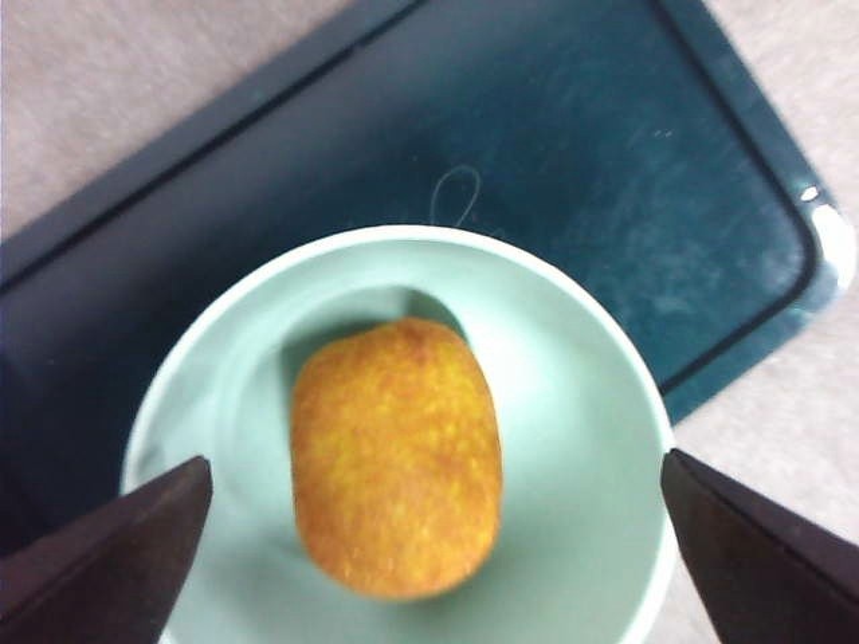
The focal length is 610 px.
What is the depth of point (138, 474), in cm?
13.1
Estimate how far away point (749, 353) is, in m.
0.199
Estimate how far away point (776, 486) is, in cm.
20.5
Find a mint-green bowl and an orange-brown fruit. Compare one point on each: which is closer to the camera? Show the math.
Mint-green bowl: pixel (577, 404), depth ≈ 16.9 cm
Orange-brown fruit: pixel (396, 458), depth ≈ 14.3 cm
Comparison: 14.3 < 16.9
Answer: orange-brown fruit
